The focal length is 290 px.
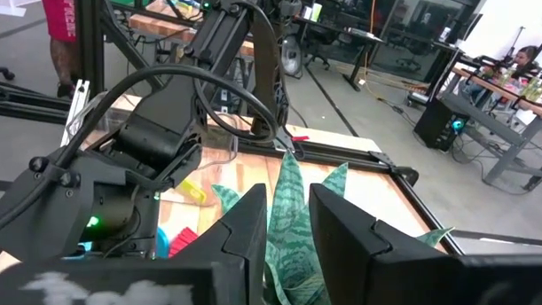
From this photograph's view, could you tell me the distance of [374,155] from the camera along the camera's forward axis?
2.641 feet

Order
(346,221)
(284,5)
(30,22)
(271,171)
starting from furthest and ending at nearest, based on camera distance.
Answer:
(30,22) > (271,171) > (284,5) > (346,221)

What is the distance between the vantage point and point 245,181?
59.4 cm

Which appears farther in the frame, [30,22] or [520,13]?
[520,13]

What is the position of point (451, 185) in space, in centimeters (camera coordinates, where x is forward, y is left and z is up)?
(272.7, -170.4, -31.3)

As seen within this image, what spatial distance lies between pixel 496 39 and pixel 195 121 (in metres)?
4.734

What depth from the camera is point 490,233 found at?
222.3cm

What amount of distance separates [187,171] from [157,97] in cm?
7.5

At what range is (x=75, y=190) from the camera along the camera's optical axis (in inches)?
7.40

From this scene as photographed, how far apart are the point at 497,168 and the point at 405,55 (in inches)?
108.44

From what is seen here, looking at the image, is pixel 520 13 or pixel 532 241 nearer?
pixel 532 241

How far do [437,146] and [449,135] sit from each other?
17.4 cm

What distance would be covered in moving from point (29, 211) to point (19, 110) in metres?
0.517

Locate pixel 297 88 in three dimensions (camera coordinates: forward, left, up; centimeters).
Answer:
(386.6, -35.5, 86.2)

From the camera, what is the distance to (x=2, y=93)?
578mm

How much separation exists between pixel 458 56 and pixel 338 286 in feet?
14.688

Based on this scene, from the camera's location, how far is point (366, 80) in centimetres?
508.7

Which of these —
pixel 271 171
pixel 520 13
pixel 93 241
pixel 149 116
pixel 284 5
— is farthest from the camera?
pixel 520 13

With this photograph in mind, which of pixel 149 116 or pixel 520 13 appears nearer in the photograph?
pixel 149 116

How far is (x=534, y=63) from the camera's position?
307.3 centimetres

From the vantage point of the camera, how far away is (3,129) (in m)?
1.629

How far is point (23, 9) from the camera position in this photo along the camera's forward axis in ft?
11.213

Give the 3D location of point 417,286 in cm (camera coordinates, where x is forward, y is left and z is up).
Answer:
(4.5, -2.3, -2.1)
